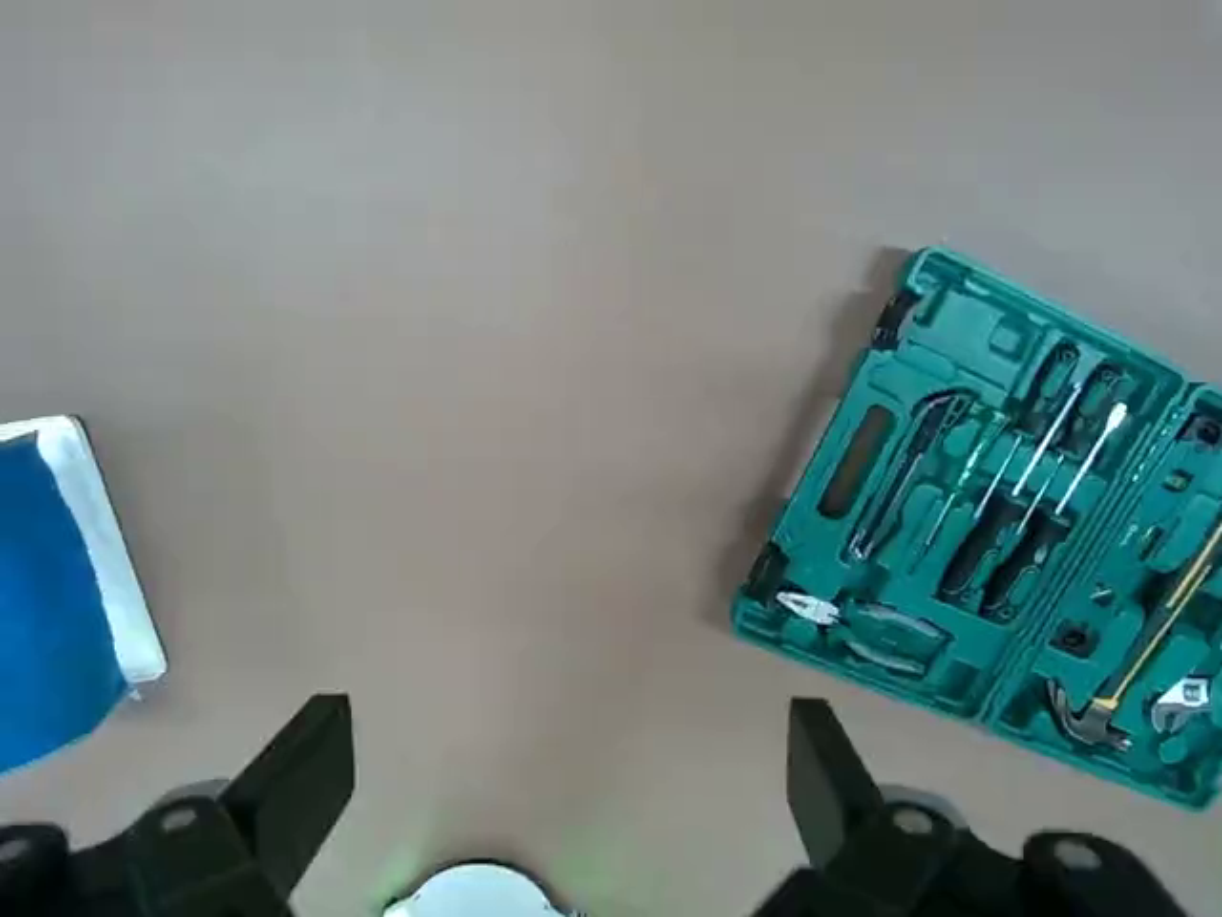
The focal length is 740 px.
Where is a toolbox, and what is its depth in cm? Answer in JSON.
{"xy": [995, 545], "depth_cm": 63.4}
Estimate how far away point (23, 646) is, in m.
0.549
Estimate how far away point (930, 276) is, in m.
0.584
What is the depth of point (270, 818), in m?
0.109
